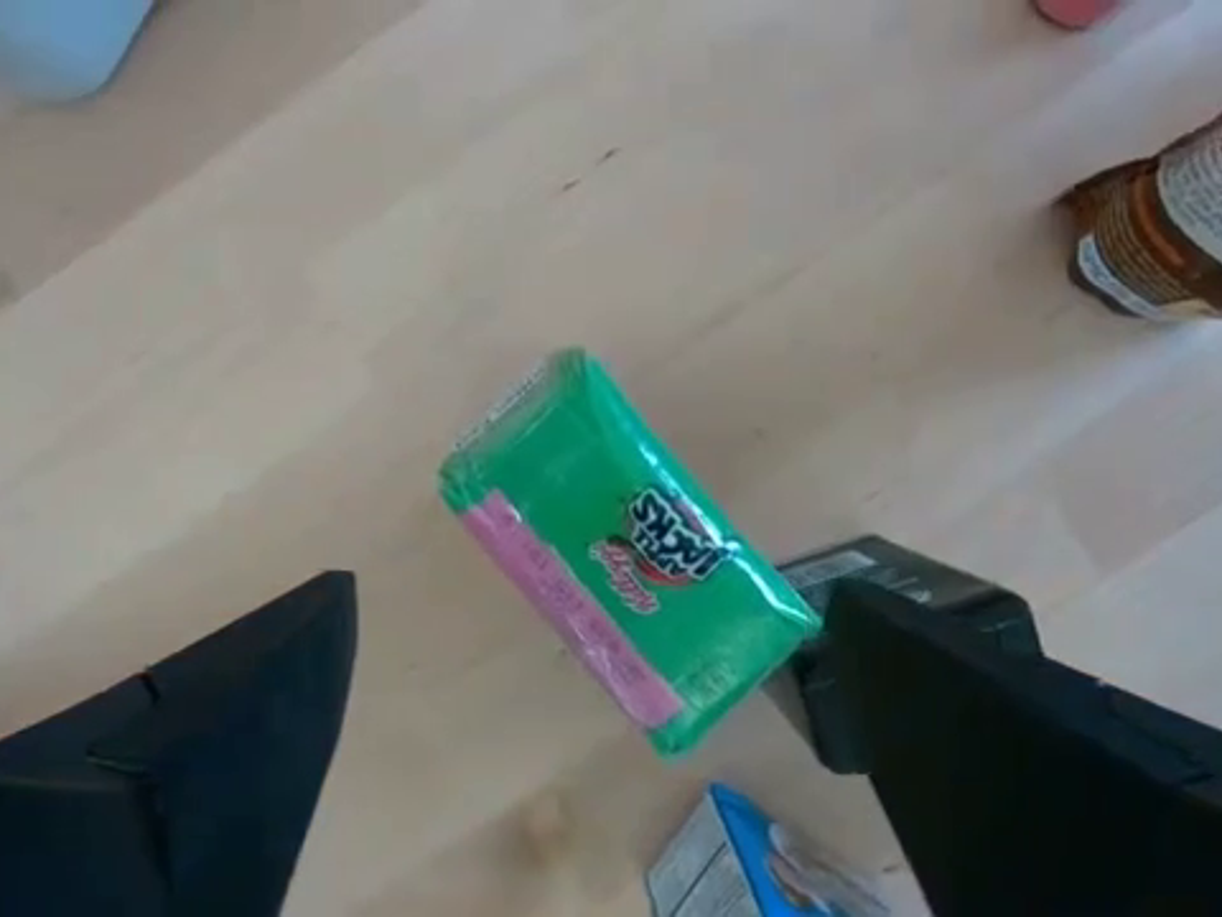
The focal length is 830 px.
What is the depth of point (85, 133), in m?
0.269
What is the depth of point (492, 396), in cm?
27.3
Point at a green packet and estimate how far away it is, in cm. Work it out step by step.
Location: (675, 612)
Edge pixels: (497, 405), (745, 692)
Span in pixels = √((745 − 497)² + (692 − 405)²) = 379 px
True span ≈ 7.2 cm
Distance from the camera = focal length × true span / span in pixels = 830 × 7.2 / 379 = 15.8 cm
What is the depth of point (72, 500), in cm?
27.8
